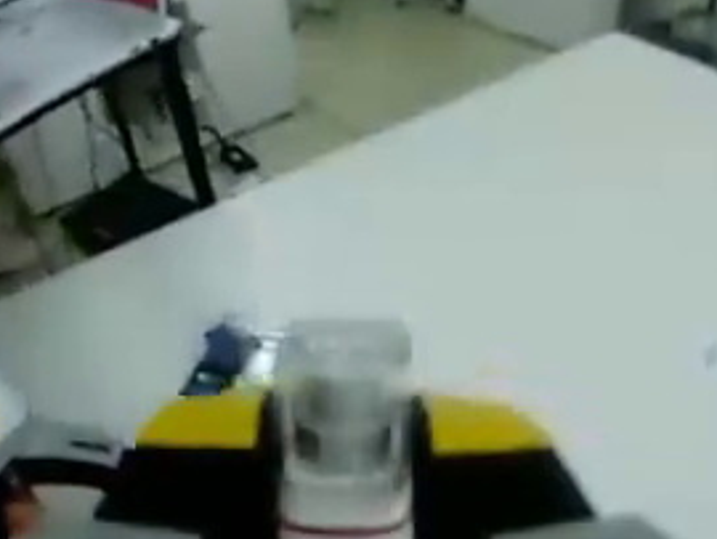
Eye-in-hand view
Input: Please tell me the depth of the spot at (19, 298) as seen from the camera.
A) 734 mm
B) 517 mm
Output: B)
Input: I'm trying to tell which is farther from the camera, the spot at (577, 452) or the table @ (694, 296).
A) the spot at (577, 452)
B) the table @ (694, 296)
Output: B)
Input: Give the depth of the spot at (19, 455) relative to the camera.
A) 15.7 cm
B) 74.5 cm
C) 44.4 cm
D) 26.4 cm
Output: D)
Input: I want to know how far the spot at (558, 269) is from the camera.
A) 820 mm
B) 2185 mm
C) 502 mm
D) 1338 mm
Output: C)
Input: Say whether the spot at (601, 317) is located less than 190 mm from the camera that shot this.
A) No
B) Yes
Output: A)
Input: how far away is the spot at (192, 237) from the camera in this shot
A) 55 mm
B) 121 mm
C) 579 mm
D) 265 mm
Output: C)
